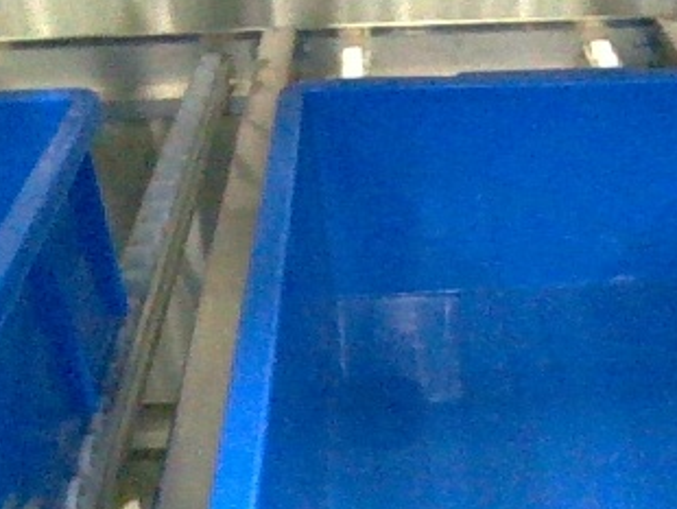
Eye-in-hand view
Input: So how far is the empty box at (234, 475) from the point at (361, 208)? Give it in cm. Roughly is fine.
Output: The distance is about 37 cm.
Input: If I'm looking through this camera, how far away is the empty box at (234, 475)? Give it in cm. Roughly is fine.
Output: Looks like 34 cm.
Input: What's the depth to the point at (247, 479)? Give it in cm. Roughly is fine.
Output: Roughly 34 cm from the viewpoint.
